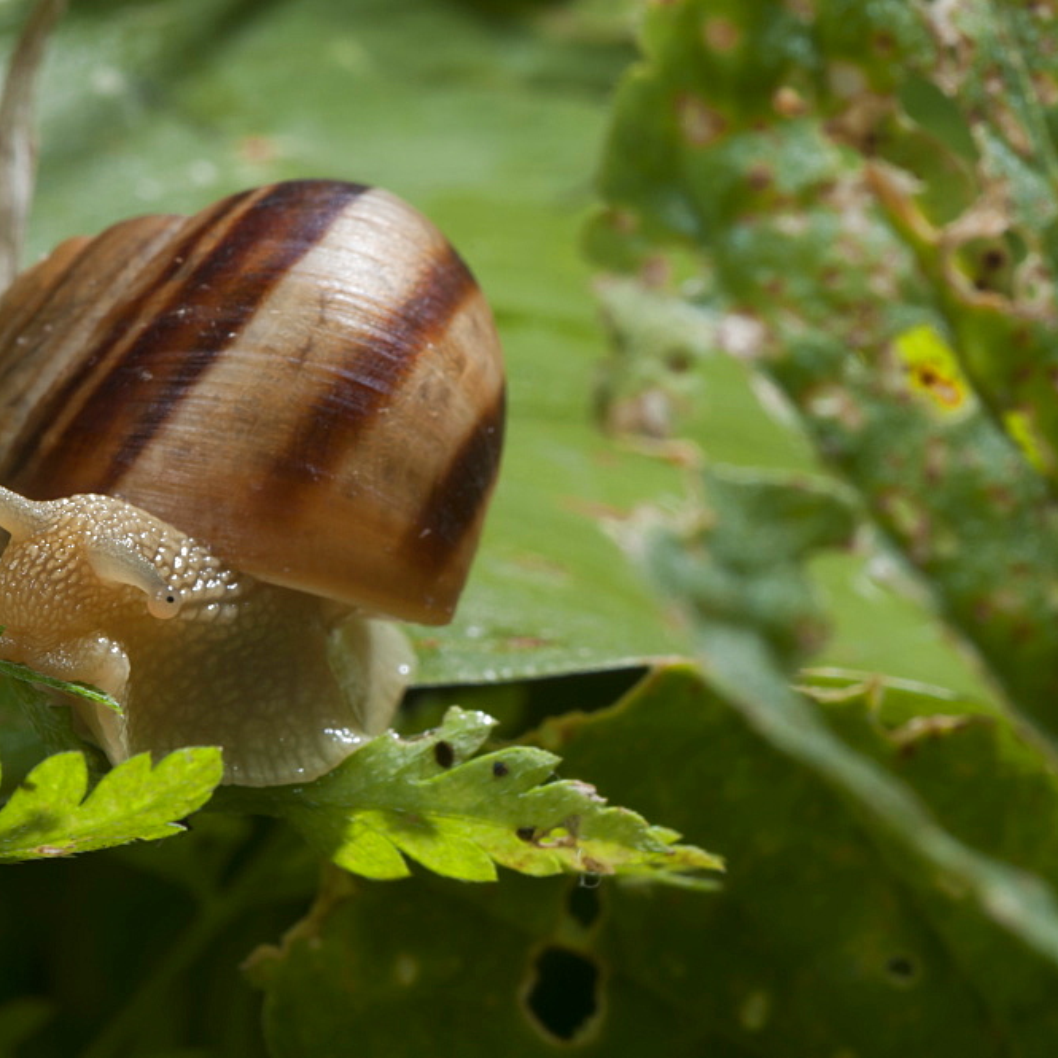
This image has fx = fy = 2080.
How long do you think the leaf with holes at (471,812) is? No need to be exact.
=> 0.02 metres
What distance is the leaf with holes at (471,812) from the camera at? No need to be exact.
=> 0.07 metres
